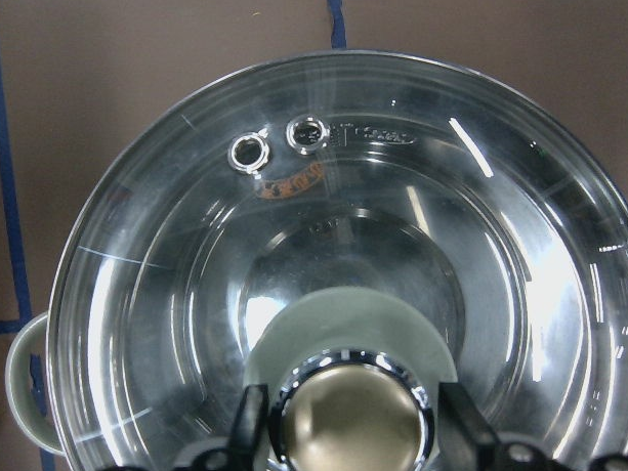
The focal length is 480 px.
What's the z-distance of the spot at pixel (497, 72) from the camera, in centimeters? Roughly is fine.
31 cm
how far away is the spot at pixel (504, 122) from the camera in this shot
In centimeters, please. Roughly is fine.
18 cm
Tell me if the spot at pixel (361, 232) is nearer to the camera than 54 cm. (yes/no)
yes
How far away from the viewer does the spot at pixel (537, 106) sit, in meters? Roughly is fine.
0.17 m
